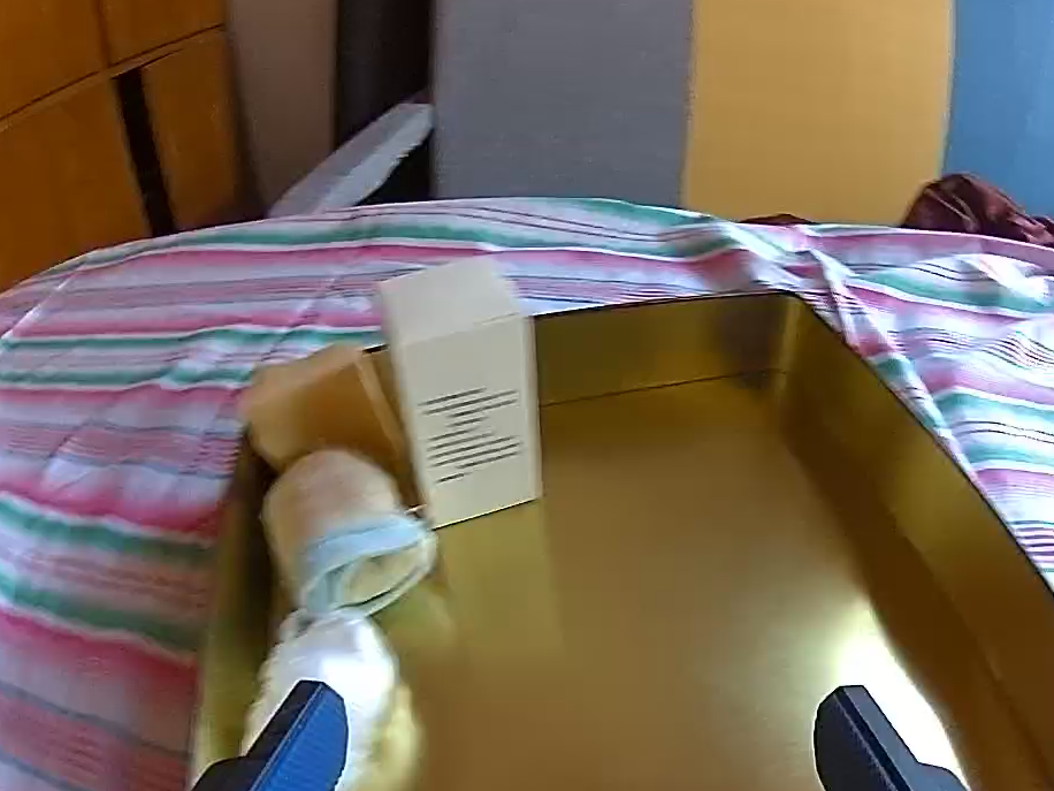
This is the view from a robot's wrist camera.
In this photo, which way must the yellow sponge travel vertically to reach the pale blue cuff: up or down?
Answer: Down.
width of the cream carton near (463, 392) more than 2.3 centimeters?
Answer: Yes.
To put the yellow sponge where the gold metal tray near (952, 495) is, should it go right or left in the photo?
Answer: Right.
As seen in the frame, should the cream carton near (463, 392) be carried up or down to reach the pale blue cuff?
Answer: Down.
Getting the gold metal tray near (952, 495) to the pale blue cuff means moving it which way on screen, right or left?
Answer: Left.
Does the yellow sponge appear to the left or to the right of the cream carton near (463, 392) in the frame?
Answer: Left.
